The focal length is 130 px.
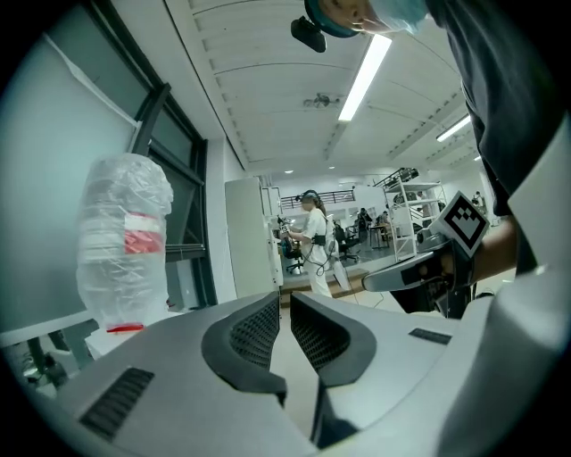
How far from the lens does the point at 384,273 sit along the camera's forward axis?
14.2 cm

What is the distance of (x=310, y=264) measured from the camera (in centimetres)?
145.4

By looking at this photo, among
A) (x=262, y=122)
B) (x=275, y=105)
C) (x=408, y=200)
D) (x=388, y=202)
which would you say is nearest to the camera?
(x=275, y=105)

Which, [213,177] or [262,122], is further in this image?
[262,122]

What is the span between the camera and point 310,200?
1.583 metres

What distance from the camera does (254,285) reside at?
1485mm

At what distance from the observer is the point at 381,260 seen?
2.829 metres

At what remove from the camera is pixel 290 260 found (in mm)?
4017

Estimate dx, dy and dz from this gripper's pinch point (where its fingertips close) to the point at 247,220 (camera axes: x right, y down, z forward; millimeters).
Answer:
(-453, -125, 1474)

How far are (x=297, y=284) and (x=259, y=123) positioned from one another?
3.197 metres

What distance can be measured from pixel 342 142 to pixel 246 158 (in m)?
2.292

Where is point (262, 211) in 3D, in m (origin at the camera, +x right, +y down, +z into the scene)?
(-0.269, -0.183, 1.635)

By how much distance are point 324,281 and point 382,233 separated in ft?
12.753

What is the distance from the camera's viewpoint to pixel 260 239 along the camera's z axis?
1.554 meters

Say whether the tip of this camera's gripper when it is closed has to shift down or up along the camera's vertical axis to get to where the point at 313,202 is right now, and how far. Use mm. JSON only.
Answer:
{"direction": "up", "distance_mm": 350}

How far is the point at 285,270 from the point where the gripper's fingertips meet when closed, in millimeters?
3884

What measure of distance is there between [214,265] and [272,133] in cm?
253.6

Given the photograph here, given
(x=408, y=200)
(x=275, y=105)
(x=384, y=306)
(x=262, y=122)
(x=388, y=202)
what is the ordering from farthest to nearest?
1. (x=388, y=202)
2. (x=408, y=200)
3. (x=262, y=122)
4. (x=275, y=105)
5. (x=384, y=306)

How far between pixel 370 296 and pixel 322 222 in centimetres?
156.3

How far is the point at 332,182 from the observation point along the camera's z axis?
4.450m

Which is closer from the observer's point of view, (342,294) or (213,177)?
(213,177)

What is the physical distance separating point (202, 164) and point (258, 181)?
0.904 metres

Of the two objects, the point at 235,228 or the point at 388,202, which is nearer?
the point at 235,228

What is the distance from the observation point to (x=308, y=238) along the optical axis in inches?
56.56

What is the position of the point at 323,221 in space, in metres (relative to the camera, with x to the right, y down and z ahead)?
(0.444, -0.058, 1.508)

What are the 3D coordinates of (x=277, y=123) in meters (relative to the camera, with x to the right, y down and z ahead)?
(-0.137, -1.870, 2.089)

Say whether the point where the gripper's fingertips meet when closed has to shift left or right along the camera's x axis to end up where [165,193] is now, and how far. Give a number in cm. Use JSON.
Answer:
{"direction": "left", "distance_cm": 38.8}
